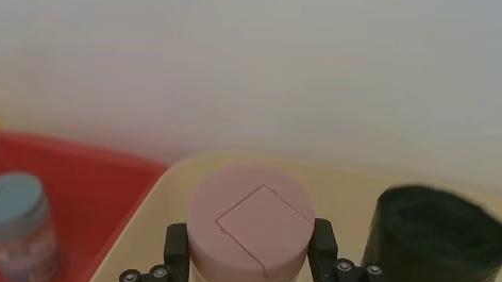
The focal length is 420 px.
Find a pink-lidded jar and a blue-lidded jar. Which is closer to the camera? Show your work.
Pink-lidded jar: at (250, 214), depth ≈ 15.3 cm
Blue-lidded jar: at (7, 211), depth ≈ 26.9 cm
Comparison: 15.3 < 26.9
Closer: pink-lidded jar
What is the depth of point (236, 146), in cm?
34.9
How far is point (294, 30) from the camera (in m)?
0.270
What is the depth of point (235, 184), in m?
0.160
